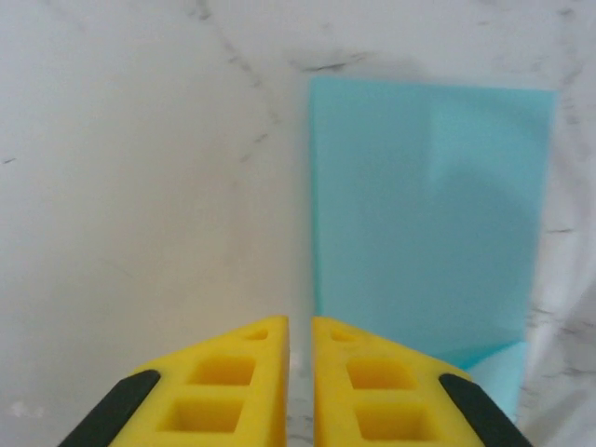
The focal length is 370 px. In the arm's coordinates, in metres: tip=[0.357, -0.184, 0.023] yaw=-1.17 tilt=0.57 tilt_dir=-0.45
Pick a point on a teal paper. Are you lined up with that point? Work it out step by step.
Teal paper: pixel (429, 172)
Going straight down, the gripper lands at: (280, 315)
Error right in the image: about 0.053 m
Error up in the image: about 0.041 m
Image right, in the arm's axes = (cos(yaw), sin(yaw)) = (cos(-1.17), sin(-1.17)) = (0.390, -0.921)
Image up, in the arm's axes = (-sin(yaw), cos(yaw)) = (0.921, 0.390)
Move = error right * image right + error up * image up = 0.053 * (0.390, -0.921) + 0.041 * (0.921, 0.390) = (0.058, -0.033) m
Target = tip + move = (0.357, -0.184) + (0.058, -0.033) = (0.415, -0.217) m
Distance to move = sqrt(0.058^2 + (-0.033)^2) = 0.067 m
Lined up (within 0.02 m)? 0.067 >= 0.02, so no
